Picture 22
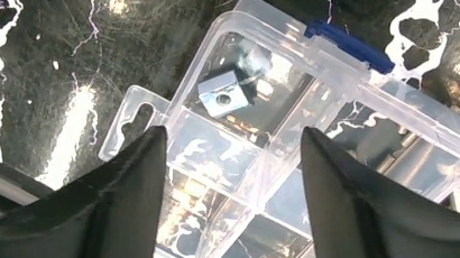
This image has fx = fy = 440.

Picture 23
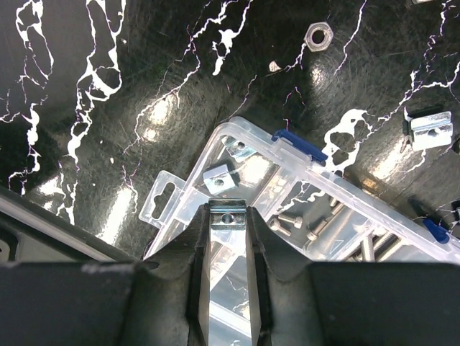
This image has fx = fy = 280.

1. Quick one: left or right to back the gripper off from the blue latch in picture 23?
Left
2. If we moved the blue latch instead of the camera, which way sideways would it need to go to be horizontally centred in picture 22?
Left
